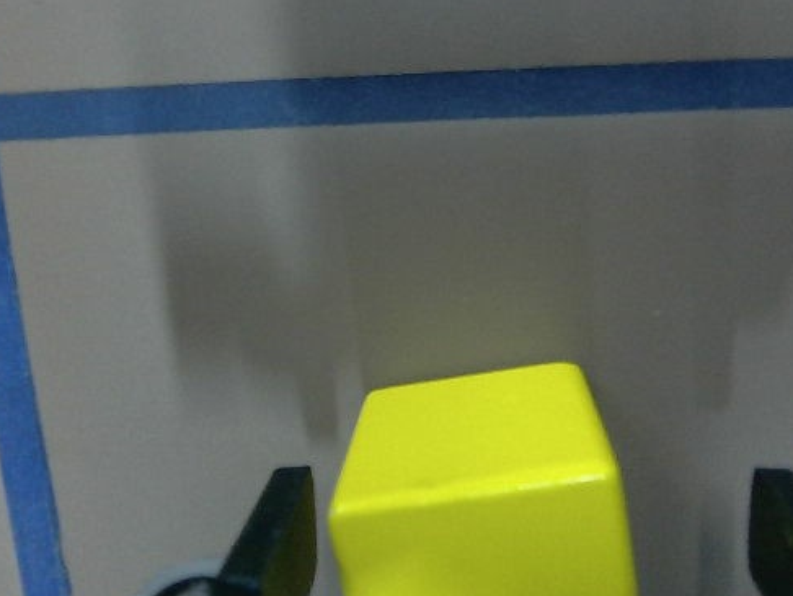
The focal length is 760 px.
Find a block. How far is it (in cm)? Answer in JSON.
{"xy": [480, 521], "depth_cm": 12.6}
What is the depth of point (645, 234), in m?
0.168
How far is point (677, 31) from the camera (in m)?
0.160
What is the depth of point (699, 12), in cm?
15.9
